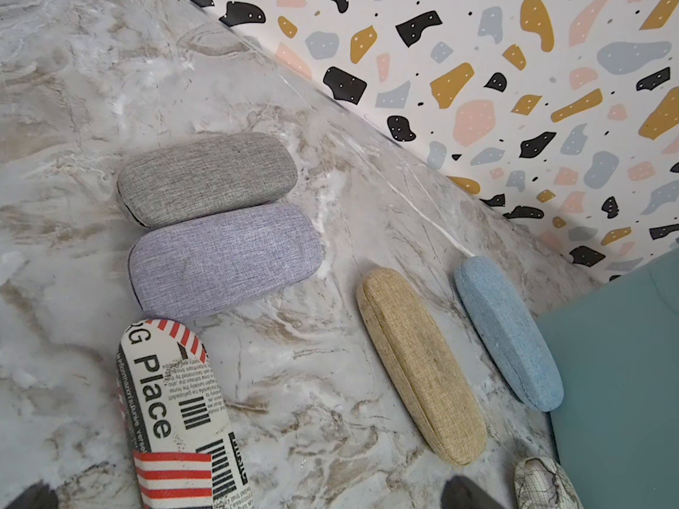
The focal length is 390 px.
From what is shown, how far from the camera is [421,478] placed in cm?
32.6

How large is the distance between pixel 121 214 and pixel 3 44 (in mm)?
155

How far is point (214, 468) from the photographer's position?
197 millimetres

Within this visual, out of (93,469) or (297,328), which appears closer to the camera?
(93,469)

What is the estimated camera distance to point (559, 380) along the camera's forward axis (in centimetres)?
45.8

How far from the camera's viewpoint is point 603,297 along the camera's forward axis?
0.483 m

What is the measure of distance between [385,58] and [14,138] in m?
0.421

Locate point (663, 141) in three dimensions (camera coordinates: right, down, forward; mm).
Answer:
(386, -129, 611)

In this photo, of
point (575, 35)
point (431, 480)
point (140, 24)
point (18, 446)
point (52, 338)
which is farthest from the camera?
point (575, 35)

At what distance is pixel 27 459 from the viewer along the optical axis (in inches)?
6.39

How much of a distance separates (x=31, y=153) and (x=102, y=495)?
0.689 feet

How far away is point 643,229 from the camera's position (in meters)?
0.721

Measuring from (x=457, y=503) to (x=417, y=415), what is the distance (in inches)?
9.78

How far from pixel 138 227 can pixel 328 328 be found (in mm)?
170

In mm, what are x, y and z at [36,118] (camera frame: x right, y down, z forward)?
(-216, -93, 244)

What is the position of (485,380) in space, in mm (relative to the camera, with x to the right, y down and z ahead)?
(139, 121, 439)

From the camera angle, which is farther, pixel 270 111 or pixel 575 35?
pixel 575 35

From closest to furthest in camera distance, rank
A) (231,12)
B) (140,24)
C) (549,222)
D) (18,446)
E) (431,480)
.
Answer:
(18,446) < (431,480) < (140,24) < (231,12) < (549,222)

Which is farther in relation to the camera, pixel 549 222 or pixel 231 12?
pixel 549 222

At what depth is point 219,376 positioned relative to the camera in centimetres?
25.1

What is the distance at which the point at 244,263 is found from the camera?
271 mm

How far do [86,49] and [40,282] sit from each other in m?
0.206

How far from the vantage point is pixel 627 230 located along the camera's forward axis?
2.370ft
